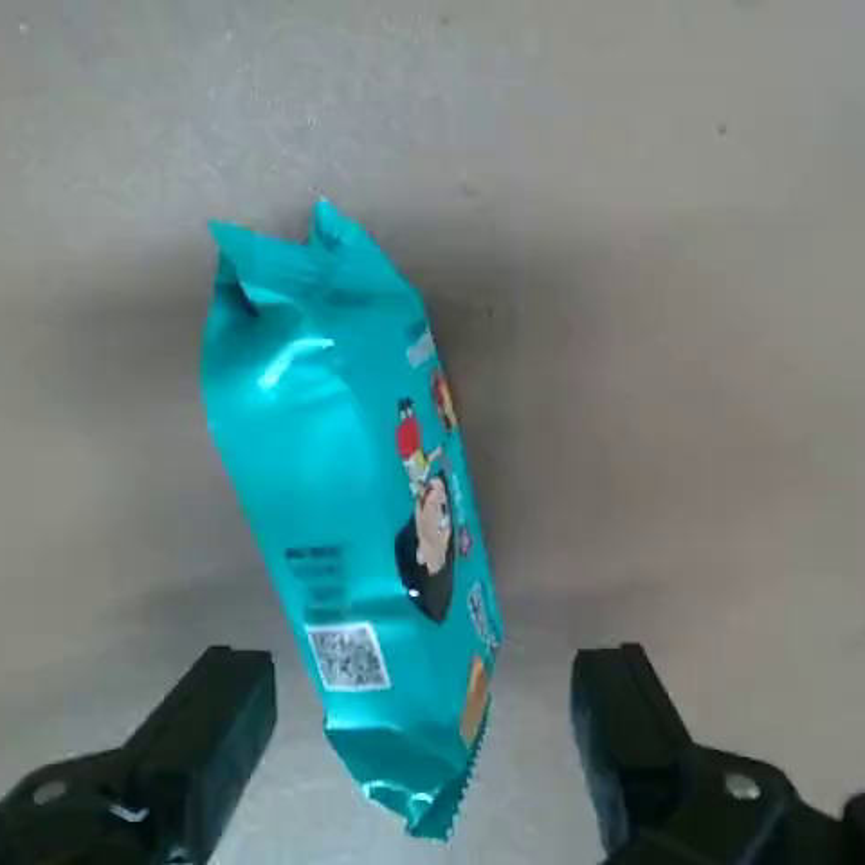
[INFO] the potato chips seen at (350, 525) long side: 12.2 cm
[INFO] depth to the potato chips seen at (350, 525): 12.6 cm
